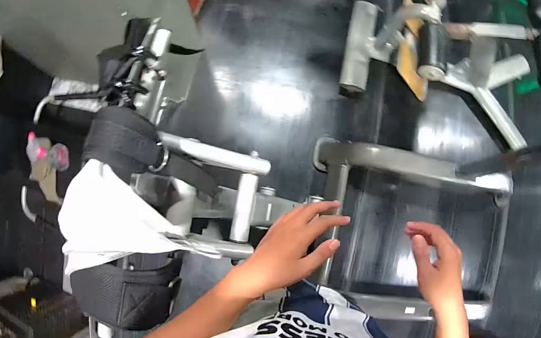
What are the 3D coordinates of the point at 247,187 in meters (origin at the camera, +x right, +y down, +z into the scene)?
(-0.048, 0.037, 0.663)

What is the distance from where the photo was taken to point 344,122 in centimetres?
147.2

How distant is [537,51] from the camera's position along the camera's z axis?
33.15 inches

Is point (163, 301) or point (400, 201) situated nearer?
point (163, 301)

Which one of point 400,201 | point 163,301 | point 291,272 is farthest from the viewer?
point 400,201

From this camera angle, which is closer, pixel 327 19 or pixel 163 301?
pixel 163 301

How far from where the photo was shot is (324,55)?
147.3 centimetres

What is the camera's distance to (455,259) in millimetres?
369

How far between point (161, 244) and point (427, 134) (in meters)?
1.417

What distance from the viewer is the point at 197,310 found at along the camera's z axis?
386 millimetres

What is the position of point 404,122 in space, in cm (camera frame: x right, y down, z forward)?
(65.4, -22.7, 146.5)

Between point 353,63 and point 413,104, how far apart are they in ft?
1.199

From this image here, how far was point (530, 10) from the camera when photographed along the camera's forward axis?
85.8cm

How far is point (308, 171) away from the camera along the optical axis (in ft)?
4.669

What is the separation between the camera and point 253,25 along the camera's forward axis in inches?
58.77

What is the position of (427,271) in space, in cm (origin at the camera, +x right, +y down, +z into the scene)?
(20.8, 14.0, 37.9)

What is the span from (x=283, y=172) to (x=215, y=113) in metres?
0.414

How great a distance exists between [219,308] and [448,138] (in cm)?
149.0

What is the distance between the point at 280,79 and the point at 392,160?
64.1 centimetres

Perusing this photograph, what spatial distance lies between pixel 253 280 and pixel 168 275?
0.163 metres

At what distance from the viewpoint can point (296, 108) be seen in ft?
4.707

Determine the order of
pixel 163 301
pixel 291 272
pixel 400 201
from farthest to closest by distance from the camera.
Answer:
pixel 400 201 → pixel 163 301 → pixel 291 272
